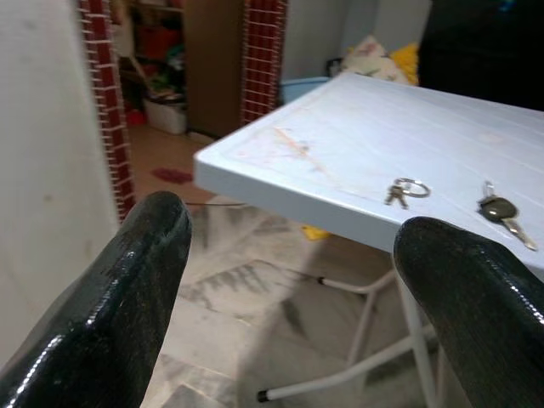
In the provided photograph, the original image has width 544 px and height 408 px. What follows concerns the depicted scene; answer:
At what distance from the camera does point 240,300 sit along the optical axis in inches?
46.41

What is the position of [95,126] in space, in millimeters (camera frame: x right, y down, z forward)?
(-446, -189, 855)

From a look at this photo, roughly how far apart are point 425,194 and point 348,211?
115mm

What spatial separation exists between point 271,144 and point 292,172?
0.092 meters

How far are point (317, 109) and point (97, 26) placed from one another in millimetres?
524

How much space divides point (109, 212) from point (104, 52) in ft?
1.367

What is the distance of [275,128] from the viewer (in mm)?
585

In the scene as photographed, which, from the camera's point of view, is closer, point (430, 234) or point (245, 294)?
point (430, 234)

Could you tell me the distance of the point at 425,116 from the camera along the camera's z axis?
786mm

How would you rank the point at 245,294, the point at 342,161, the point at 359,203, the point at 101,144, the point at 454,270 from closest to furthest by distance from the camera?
the point at 454,270, the point at 359,203, the point at 342,161, the point at 101,144, the point at 245,294

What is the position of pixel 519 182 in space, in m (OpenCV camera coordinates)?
(0.349, -0.029, 0.494)

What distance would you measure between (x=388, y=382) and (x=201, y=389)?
20.19 inches

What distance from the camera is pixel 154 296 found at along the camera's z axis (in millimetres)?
72

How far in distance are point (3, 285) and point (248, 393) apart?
64.1 centimetres

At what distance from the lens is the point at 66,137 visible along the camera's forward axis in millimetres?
807

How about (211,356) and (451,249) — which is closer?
(451,249)

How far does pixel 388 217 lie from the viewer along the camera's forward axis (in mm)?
378

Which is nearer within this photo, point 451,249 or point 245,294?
point 451,249

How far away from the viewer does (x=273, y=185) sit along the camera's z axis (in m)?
0.422

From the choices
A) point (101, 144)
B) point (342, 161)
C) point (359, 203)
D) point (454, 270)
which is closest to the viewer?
point (454, 270)

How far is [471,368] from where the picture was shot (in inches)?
2.83

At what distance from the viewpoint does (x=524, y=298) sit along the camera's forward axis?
0.061 meters

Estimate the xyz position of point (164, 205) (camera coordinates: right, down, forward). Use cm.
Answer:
(-2.9, 0.1, 8.9)
